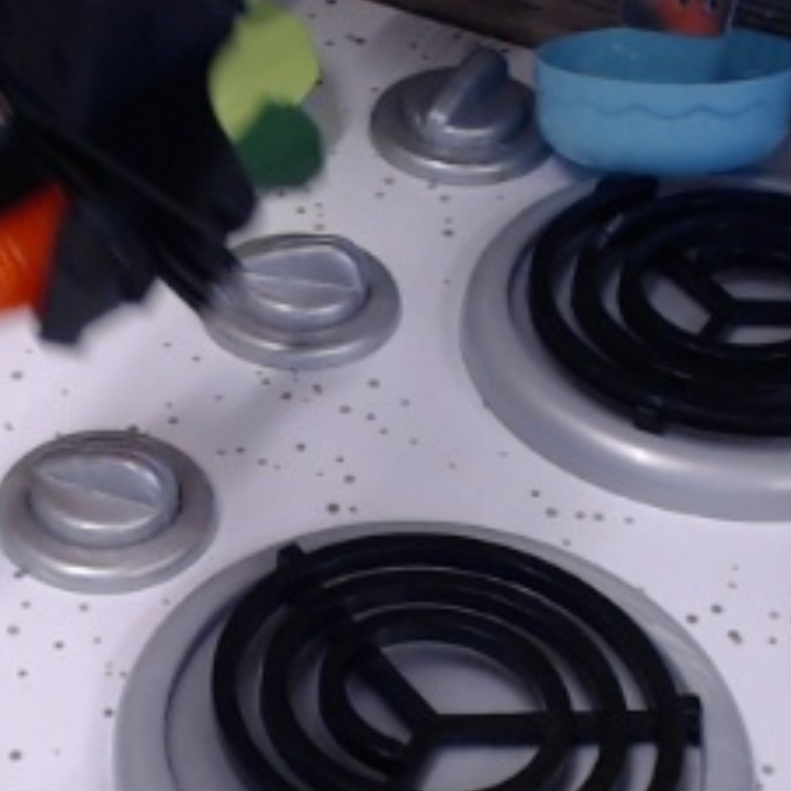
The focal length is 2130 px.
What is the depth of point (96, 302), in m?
0.443
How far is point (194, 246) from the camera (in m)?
0.427
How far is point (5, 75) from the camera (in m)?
0.417
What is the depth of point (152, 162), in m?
0.413
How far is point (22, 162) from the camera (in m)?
0.474
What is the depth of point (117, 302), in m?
0.471
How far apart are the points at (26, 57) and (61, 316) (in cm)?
6.2
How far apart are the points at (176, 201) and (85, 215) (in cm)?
2.3
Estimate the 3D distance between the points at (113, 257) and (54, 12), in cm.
5.4
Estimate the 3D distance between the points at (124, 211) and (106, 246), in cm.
0.8
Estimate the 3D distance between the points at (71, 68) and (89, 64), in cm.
0.4
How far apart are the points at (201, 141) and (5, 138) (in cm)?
6.2
